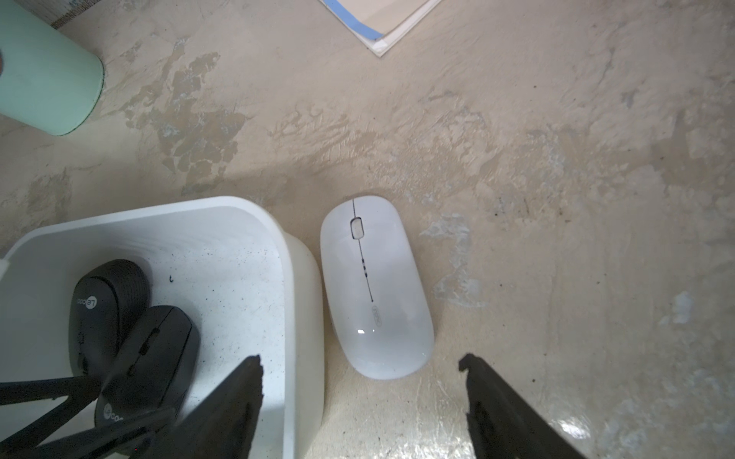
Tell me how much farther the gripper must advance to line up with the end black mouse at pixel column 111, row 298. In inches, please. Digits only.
3.8
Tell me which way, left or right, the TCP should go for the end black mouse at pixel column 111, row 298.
left
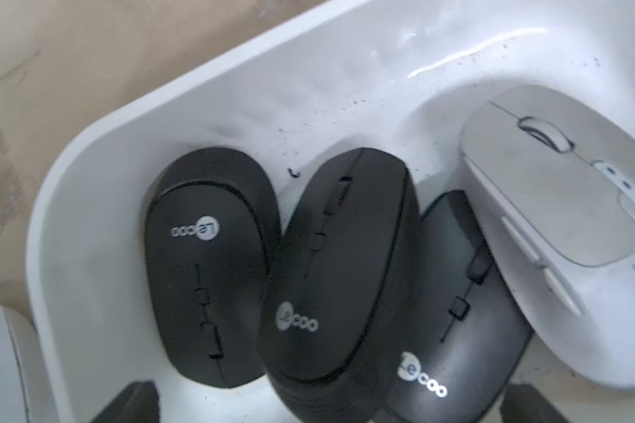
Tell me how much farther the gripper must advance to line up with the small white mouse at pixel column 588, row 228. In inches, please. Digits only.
2.0
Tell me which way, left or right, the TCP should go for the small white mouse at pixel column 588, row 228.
right
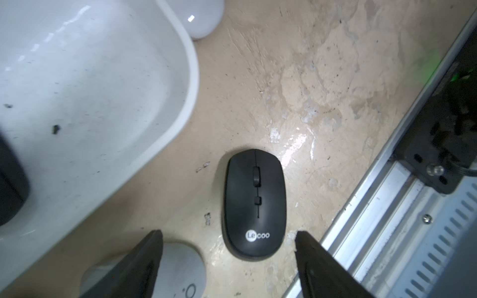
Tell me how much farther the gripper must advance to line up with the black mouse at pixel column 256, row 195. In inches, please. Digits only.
1.7
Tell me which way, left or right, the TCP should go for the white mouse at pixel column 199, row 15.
left
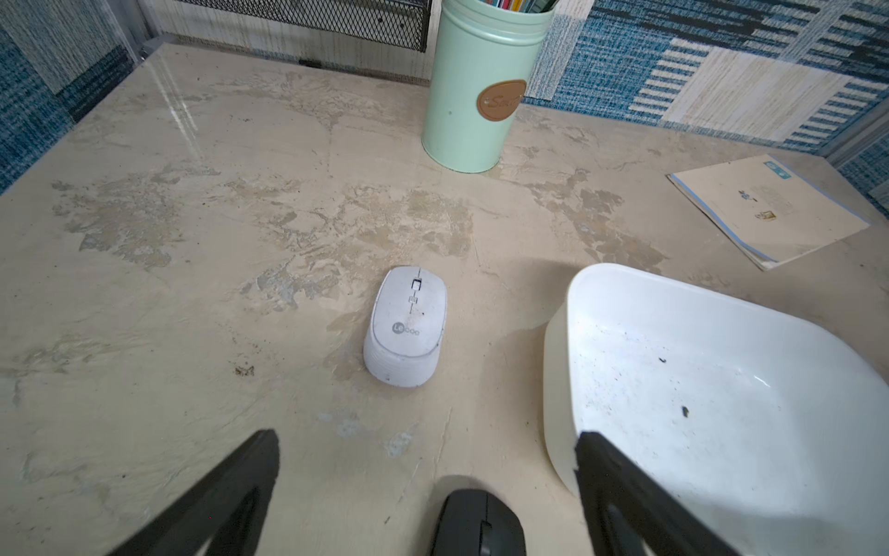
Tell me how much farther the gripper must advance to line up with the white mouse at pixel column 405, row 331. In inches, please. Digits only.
4.7
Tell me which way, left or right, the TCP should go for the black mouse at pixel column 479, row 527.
right
